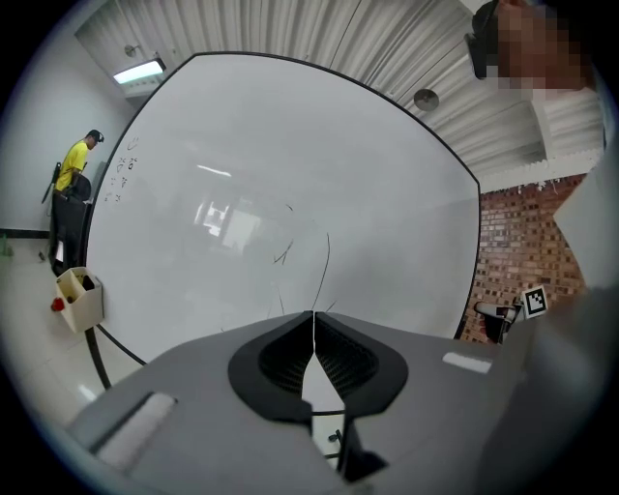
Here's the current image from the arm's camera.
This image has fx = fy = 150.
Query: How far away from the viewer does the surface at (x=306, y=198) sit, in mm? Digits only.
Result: 245
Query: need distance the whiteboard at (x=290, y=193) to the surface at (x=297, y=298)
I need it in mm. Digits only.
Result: 179
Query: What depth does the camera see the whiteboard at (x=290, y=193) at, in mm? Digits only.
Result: 241
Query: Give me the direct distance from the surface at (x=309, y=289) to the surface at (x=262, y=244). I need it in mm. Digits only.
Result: 110
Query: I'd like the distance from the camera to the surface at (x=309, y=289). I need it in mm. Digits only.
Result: 240
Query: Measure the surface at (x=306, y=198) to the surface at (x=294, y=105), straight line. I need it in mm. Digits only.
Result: 223
